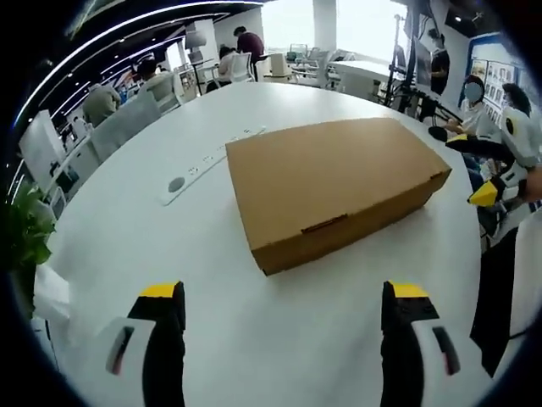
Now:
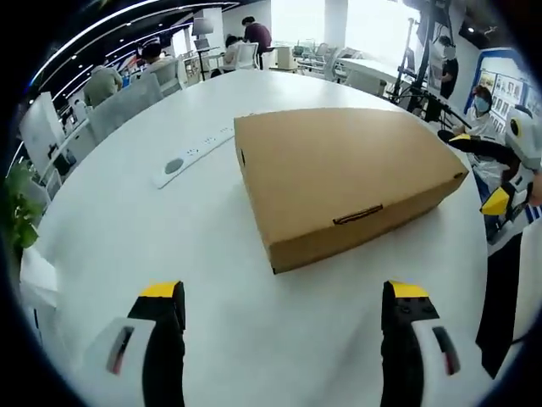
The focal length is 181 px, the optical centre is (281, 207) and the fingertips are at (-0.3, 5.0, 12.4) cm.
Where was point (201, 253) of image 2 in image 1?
[203, 261]
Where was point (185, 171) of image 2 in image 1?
[188, 189]
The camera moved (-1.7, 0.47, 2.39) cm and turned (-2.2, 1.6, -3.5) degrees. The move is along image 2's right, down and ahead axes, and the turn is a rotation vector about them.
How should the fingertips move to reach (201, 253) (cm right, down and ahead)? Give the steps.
In image 1: (203, 261)
Lens distortion: small
Corrected for the turn = (203, 261) rotated by (2.2, -1.6, 3.5) degrees = (195, 249)
Shift in x = 195 − 201 = -6 px, too small to triangulate
Depth ≈ 19.2 cm
Right of the camera ≈ -9.3 cm
Down from the camera ≈ 5.3 cm
From the fingertips = (right, down, depth) − fingertips = (-9.3, 5.3, 19.2) − (-0.3, 5.0, 12.4) = (-9.0, 0.3, 6.8) cm
Is that point where the fingertips would close? no
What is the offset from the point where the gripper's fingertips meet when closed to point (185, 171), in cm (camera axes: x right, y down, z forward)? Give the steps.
In image 1: (188, 189)
Lens distortion: too large to triangulate
Depth ≈ 27.2 cm
Right of the camera ≈ -16.2 cm
Down from the camera ≈ -6.1 cm
From the fingertips = (right, down, depth) − fingertips = (-16.2, -6.1, 27.2) − (-0.3, 5.0, 12.4) = (-15.9, -11.1, 14.8) cm
Is that point where the fingertips would close? no
